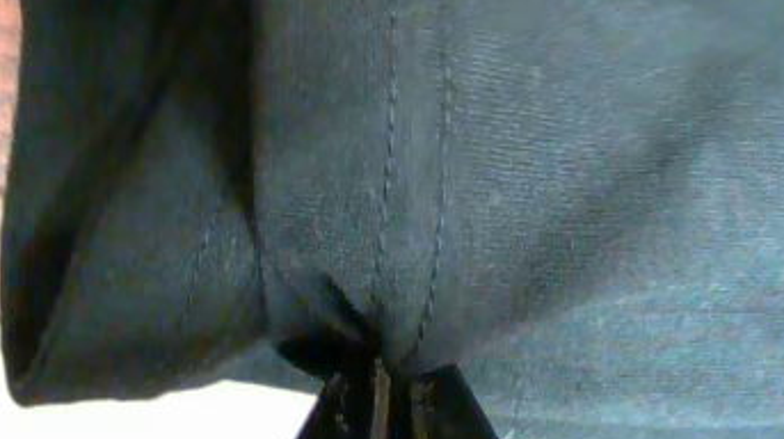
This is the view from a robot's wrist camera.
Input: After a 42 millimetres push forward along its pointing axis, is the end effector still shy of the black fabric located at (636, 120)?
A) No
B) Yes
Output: A)
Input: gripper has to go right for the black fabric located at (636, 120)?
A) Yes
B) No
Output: A)
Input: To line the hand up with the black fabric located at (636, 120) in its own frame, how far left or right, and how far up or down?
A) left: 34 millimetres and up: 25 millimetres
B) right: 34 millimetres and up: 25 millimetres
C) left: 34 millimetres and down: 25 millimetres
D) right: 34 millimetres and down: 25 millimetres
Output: B)
